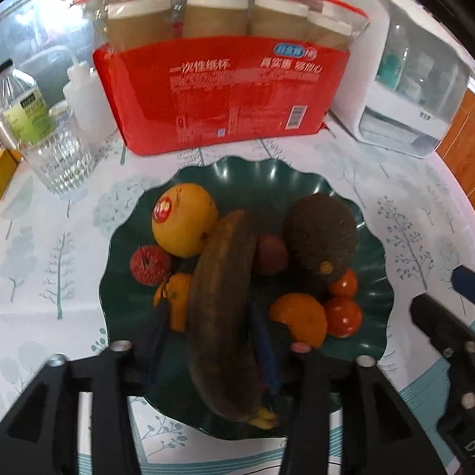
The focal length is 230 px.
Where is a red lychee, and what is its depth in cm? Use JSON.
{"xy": [151, 263], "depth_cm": 15.7}
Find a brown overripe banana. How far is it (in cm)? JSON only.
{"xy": [224, 311], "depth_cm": 10.6}
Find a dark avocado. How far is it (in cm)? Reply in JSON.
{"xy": [319, 234], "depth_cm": 13.4}
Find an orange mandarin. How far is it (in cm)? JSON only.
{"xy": [300, 318], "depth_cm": 12.7}
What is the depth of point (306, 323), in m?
0.126
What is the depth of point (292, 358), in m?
0.071
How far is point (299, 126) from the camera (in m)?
0.255
